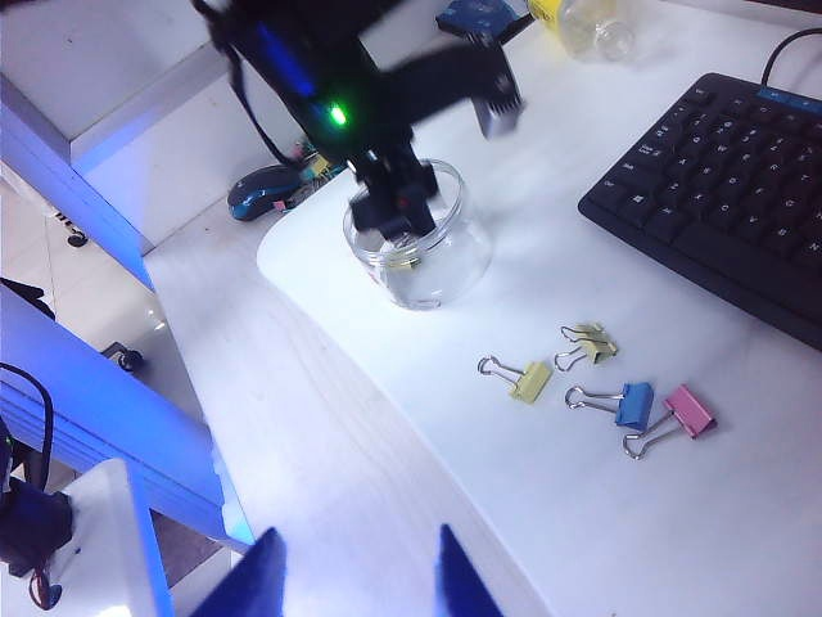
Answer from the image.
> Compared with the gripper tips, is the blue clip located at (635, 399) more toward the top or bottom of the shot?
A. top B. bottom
A
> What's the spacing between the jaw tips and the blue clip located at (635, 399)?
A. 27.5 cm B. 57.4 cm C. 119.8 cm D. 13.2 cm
A
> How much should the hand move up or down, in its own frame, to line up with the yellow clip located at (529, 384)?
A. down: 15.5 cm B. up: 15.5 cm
A
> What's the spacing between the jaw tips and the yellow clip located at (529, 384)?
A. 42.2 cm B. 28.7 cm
B
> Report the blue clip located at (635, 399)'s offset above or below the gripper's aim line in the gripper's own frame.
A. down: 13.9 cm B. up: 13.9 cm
A
